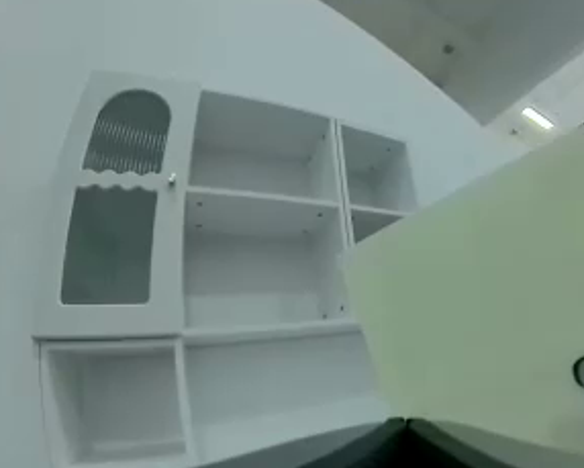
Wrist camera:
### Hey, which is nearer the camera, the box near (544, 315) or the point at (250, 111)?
The box near (544, 315).

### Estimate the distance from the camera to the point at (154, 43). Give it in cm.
113 centimeters.

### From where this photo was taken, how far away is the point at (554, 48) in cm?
336 centimeters.

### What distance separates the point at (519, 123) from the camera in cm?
453 centimeters.

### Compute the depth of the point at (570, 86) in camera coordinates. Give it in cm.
391 centimeters.

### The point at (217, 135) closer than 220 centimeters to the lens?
Yes.

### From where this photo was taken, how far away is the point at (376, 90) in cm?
145 centimeters.

